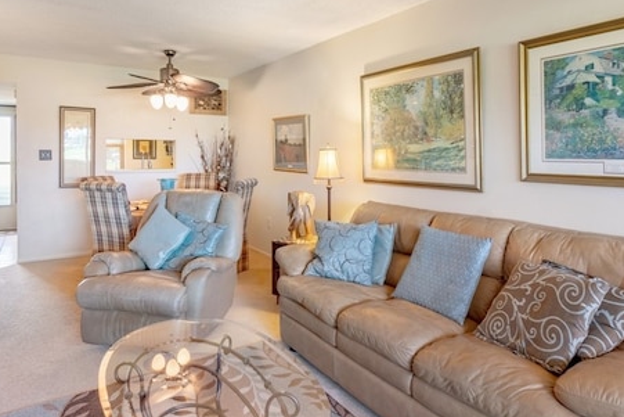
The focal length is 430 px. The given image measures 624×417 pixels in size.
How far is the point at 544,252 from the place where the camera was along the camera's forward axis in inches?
87.3

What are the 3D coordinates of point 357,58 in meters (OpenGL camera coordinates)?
(0.42, 1.37, -3.90)

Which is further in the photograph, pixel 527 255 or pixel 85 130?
pixel 85 130

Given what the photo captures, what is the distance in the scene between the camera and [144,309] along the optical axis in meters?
2.78

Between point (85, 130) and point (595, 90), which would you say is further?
point (85, 130)

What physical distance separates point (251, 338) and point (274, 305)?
1581 mm

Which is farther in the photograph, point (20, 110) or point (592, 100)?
point (20, 110)

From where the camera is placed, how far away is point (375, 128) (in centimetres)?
371

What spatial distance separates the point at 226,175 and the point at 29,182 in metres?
2.37

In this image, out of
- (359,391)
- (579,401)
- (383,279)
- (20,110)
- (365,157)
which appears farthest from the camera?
(20,110)

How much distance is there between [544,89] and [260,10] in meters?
2.16

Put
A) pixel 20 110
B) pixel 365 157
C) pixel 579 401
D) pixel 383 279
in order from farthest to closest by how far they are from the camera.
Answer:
pixel 20 110 → pixel 365 157 → pixel 383 279 → pixel 579 401

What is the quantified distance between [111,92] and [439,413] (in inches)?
212

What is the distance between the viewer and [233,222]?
3369 millimetres

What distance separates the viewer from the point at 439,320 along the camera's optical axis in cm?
221

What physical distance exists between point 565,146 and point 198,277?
2.38 metres

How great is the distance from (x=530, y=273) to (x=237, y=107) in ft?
16.2

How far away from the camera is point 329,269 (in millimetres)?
2881

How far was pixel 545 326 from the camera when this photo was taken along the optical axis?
1806 mm

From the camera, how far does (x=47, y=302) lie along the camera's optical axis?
3.84m

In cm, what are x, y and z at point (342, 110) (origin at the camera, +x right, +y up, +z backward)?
(29, 96, -415)

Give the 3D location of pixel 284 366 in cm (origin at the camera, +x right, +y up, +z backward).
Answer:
(-13, -74, -205)

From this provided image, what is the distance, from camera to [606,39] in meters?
2.22
